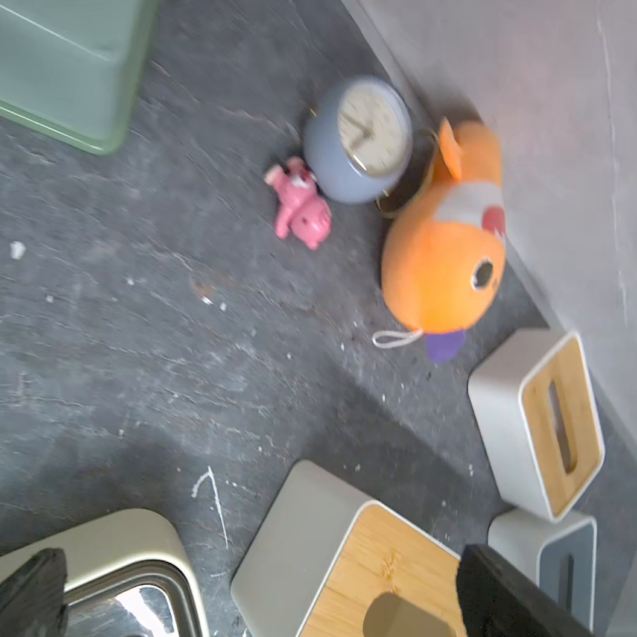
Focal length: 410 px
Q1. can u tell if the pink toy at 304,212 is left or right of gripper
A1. right

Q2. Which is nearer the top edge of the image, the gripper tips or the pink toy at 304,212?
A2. the pink toy at 304,212

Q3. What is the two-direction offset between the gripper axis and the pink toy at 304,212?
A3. right: 32 mm, up: 32 mm

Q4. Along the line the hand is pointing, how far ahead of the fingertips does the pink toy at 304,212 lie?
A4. 268 mm

